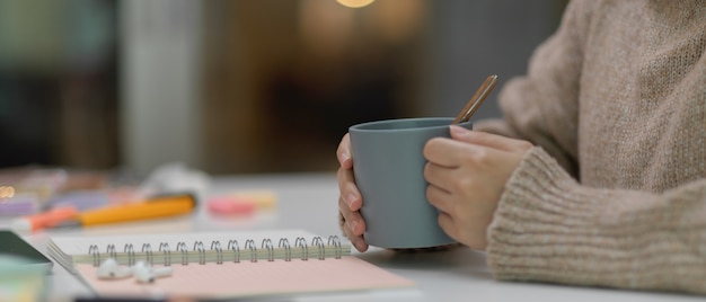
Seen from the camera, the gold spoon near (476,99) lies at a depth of 97.1 centimeters.
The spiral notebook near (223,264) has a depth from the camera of 95.4 centimeters.
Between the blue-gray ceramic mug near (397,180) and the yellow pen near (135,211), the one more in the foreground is the blue-gray ceramic mug.
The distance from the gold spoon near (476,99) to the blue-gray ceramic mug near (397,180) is 7.6 centimeters.
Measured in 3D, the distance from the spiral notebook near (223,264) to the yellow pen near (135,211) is 36.0 centimeters.
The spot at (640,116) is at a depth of 113.1 centimeters.
